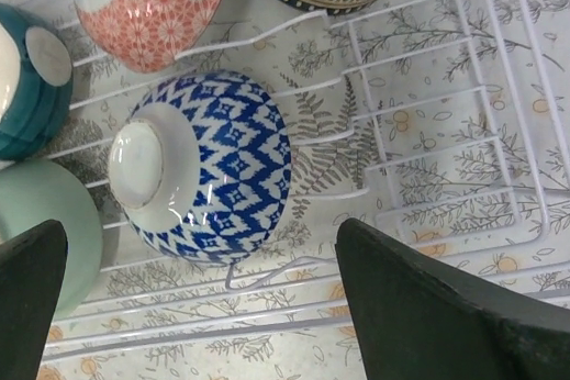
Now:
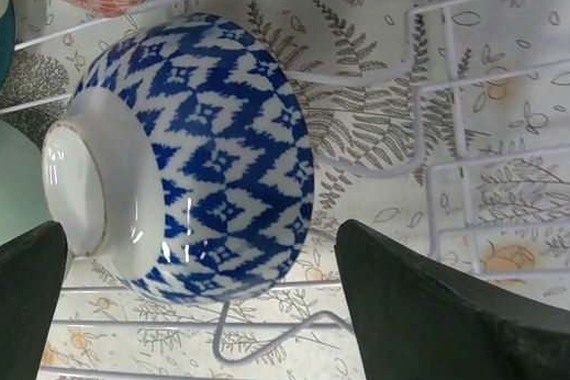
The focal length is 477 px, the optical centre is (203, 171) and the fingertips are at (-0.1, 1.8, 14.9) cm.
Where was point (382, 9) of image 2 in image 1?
[325, 79]
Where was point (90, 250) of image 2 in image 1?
[141, 204]
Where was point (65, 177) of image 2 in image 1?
[126, 157]
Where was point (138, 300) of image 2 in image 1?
[147, 316]
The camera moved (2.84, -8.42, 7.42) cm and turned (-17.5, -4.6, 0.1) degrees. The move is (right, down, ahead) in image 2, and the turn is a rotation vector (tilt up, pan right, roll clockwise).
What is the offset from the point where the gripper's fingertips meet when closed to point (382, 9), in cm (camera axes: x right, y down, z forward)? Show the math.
Same point in image 1: (325, 79)
Lens distortion: small
Corrected for the turn = (325, 79) rotated by (17.5, 4.6, -0.1) degrees = (384, -92)
Parallax in y = -92 - 9 = -101 px
Pixels from centre = -92 - 171 = -263 px
Depth = (focal length · move down - pixels from centre · move ahead) / parallax = (477 · (-8.42) - (-263) · 7.42) / (-101) = (-4016.34 - (-1951.46)) / (-101) = -2064.88 / (-101) = 20.4 cm
Right of the camera = (x - centre x) · depth / focal length = (382 - 203) · 20.4 / 477 = 7.7 cm
Down from the camera = (y - centre y) · depth / focal length = (9 - 171) · 20.4 / 477 = -6.9 cm
From the fingertips = (right, down, depth) - fingertips = (7.7, -6.9, 20.4) - (-0.1, 1.8, 14.9) = (7.8, -8.7, 5.5) cm
Would closing now pinch that exact spot? no
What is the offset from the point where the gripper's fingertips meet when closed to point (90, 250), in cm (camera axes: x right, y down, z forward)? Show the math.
Same point in image 1: (141, 204)
Lens distortion: small
Corrected for the turn = (141, 204) rotated by (17.5, 4.6, -0.1) degrees = (179, 56)
Parallax in y = 56 - 250 = -194 px
Pixels from centre = 56 - 171 = -115 px
Depth = (focal length · move down - pixels from centre · move ahead) / parallax = (477 · (-8.42) - (-115) · 7.42) / (-194) = (-4016.34 - (-853.3)) / (-194) = -3163.04 / (-194) = 16.3 cm
Right of the camera = (x - centre x) · depth / focal length = (90 - 203) · 16.3 / 477 = -3.9 cm
Down from the camera = (y - centre y) · depth / focal length = (250 - 171) · 16.3 / 477 = 2.7 cm
From the fingertips = (right, down, depth) - fingertips = (-3.9, 2.7, 16.3) - (-0.1, 1.8, 14.9) = (-3.8, 0.9, 1.4) cm
Would closing now pinch that exact spot? maybe
